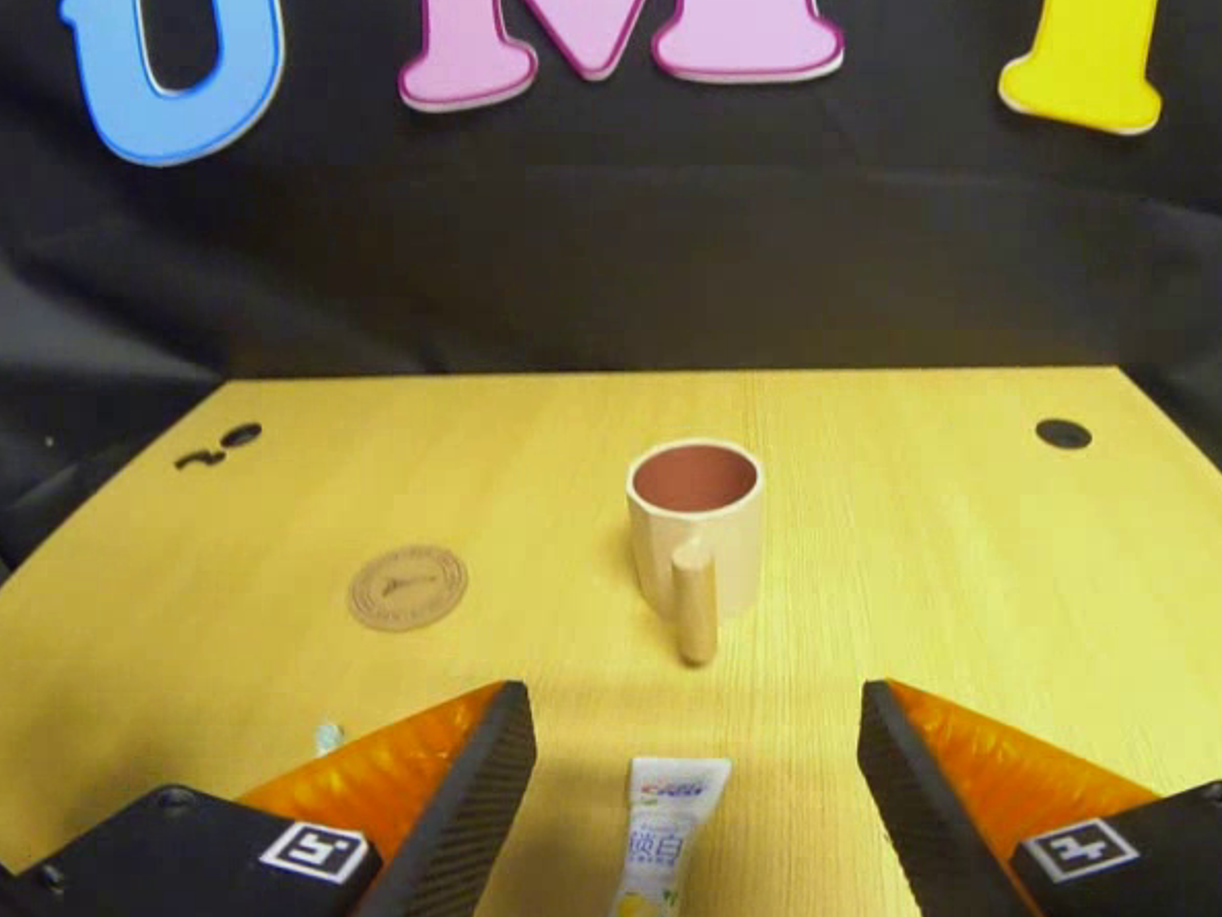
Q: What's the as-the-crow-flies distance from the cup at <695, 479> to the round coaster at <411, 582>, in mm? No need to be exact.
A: 224 millimeters.
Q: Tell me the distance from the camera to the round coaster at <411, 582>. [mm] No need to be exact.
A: 428 millimeters.
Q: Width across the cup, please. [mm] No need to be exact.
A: 71 millimeters.
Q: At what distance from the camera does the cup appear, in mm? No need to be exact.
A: 411 millimeters.
